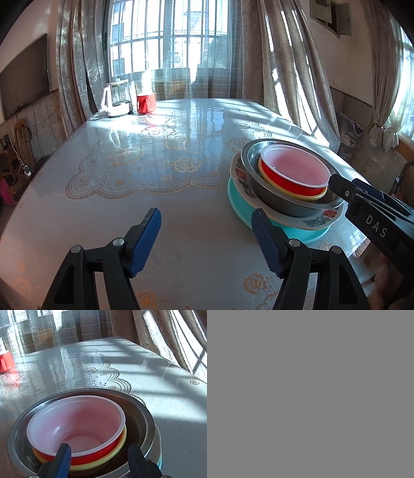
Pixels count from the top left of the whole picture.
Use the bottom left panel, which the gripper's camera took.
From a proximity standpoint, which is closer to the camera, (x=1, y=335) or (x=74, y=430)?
(x=74, y=430)

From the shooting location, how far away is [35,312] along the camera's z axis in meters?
1.092

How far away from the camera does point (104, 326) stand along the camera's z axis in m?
1.161

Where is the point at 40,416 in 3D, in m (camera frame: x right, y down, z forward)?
(-0.082, 0.029, 0.208)

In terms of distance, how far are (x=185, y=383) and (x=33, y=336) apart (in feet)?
3.592

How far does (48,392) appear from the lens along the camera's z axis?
0.438m

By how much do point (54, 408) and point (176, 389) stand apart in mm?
295

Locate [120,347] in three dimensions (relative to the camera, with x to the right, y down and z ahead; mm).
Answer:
(75, -208, 734)

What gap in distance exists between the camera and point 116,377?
0.469 metres

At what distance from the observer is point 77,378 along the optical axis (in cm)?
49.5

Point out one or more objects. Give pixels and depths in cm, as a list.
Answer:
- red plastic bowl (76, 430): 23.8 cm
- steel bowl (141, 422): 19.6 cm

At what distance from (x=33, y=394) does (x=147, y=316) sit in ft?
2.634

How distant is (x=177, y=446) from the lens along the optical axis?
0.236 m

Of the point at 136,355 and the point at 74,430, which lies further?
the point at 136,355

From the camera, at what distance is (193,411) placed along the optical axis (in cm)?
30.2

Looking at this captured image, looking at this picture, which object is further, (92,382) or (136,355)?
(136,355)

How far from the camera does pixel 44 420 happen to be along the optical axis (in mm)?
211

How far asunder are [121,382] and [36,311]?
41.07 inches
